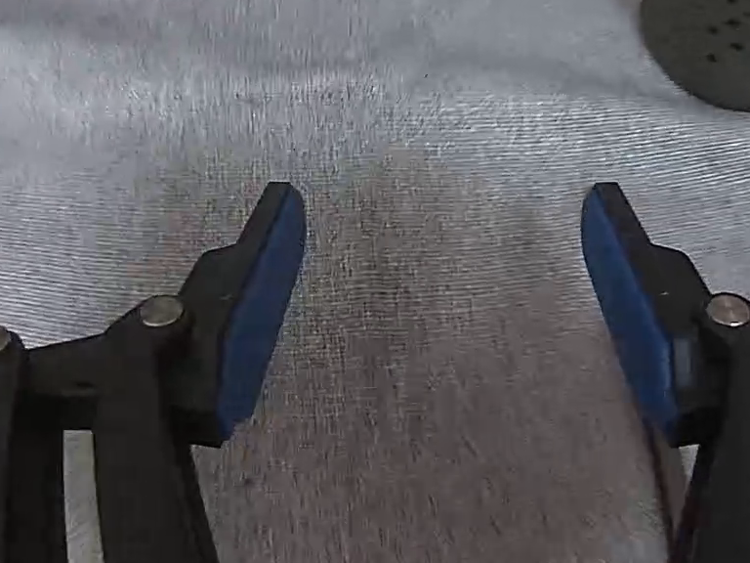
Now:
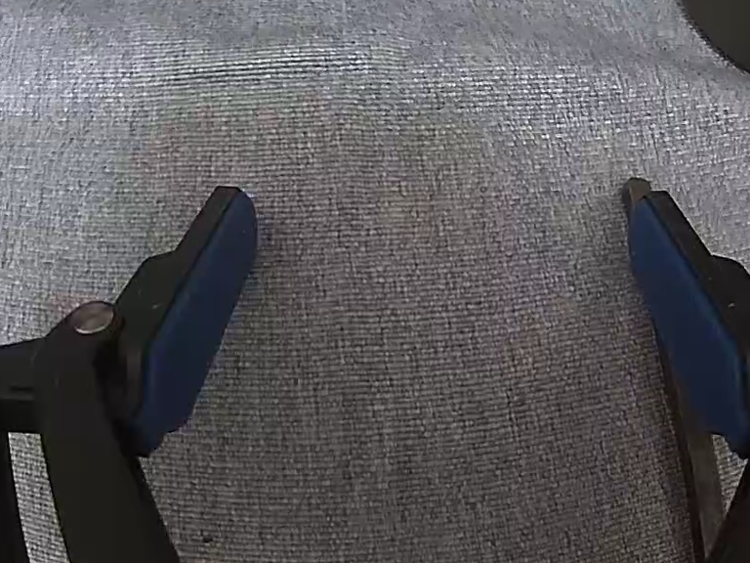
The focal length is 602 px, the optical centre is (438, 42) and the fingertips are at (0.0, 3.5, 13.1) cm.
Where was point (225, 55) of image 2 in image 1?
[263, 82]
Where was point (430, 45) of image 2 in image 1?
[432, 77]
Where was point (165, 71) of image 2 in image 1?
[211, 95]
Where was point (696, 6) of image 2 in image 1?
[657, 44]
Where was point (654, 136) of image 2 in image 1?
[619, 153]
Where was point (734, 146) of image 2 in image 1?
[689, 161]
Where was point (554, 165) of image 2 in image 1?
[535, 176]
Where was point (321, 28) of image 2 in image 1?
[343, 61]
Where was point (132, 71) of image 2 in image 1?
[182, 94]
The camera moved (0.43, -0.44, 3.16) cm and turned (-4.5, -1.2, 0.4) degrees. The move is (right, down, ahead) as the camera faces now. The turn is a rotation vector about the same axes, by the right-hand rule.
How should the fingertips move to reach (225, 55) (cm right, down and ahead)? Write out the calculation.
In image 1: (263, 82)
Lens distortion: small
Without the rotation = (263, 82) rotated by (4.5, 1.2, -0.4) degrees = (277, 36)
Disparity in x = 277 - 225 = 52 px
Pixels from centre = 277 - 438 = -161 px
Depth = (focal length · move right - pixels from centre · move ahead) / disparity = (602 · 0.43 - (-161) · 3.16) / 52 = (258.86 - (-508.76)) / 52 = 767.62 / 52 = 14.8 cm
Right of the camera ≈ -5.5 cm
Down from the camera ≈ 0.3 cm
From the fingertips = (right, down, depth) - fingertips = (-5.5, 0.3, 14.8) - (0.0, 3.5, 13.1) = (-5.5, -3.2, 1.7) cm
Between the fingers? no
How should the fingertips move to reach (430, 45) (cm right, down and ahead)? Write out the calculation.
In image 1: (432, 77)
Lens distortion: small
Without the rotation = (432, 77) rotated by (4.5, 1.2, -0.4) degrees = (445, 30)
Disparity in x = 445 - 430 = 15 px
Pixels from centre = 445 - 438 = 7 px
Depth = (focal length · move right - pixels from centre · move ahead) / disparity = (602 · 0.43 - 7 · 3.16) / 15 = (258.86 - 22.12) / 15 = 236.74 / 15 = 15.8 cm
Right of the camera = (x - centre x) · depth / focal length = (430 - 438) · 15.8 / 602 = -0.2 cm
Down from the camera = (y - centre y) · depth / focal length = (45 - 42) · 15.8 / 602 = 0.1 cm
From the fingertips = (right, down, depth) - fingertips = (-0.2, 0.1, 15.8) - (0.0, 3.5, 13.1) = (-0.2, -3.4, 2.7) cm
Between the fingers? no
